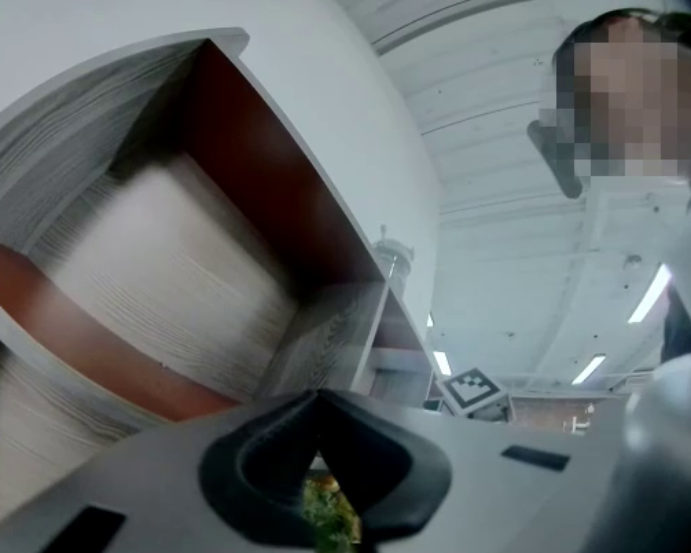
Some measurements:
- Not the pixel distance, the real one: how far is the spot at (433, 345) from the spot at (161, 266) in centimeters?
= 451.4
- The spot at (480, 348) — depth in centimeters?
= 344.6
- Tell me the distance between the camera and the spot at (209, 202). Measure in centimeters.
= 21.0
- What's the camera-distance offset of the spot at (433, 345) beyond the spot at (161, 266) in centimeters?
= 381.1
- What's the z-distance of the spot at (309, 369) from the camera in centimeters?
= 22.7
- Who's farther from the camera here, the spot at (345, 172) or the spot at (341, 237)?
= spot at (345, 172)
